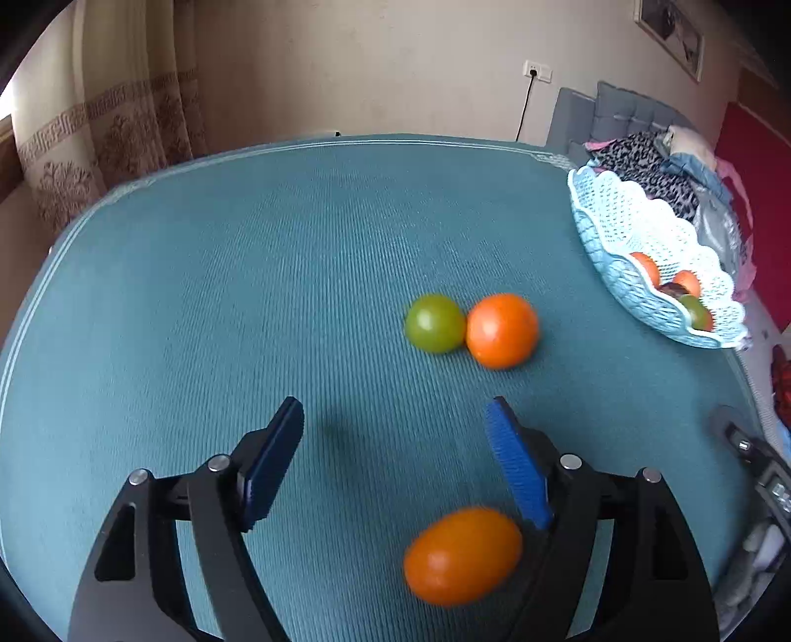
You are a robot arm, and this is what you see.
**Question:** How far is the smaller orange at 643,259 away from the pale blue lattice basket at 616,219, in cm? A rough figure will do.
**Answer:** 10

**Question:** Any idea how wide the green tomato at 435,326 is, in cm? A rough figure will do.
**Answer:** 3

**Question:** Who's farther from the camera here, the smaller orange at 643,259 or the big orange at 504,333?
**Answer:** smaller orange

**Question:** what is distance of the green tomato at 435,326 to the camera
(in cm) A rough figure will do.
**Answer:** 14

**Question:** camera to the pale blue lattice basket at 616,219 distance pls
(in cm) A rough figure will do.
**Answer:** 25

